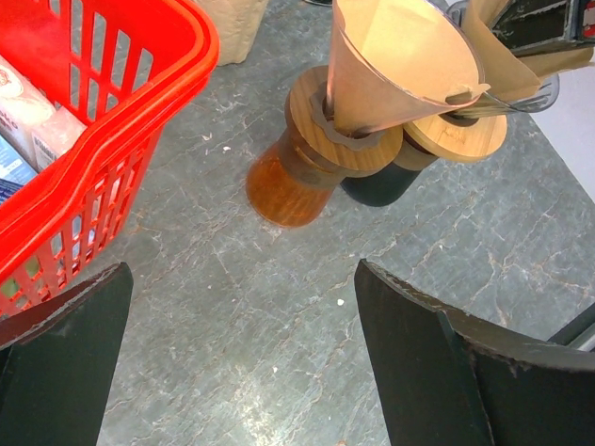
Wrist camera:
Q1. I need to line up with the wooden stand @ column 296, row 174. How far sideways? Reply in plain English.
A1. The lateral offset of the wooden stand @ column 296, row 174 from the gripper fingertips is 44 mm to the right.

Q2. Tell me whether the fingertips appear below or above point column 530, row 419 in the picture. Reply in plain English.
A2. In the picture, the fingertips are above point column 530, row 419.

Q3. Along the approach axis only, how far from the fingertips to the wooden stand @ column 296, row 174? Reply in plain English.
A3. Counting only the direction the gripper points, the wooden stand @ column 296, row 174 is ahead of the jaw tips by 175 mm.

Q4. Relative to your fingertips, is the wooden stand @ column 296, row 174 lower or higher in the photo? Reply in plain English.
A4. The wooden stand @ column 296, row 174 is higher in the photo.

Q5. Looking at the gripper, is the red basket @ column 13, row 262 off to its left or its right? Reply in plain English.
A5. Relative to the end effector, the red basket @ column 13, row 262 falls on the left.

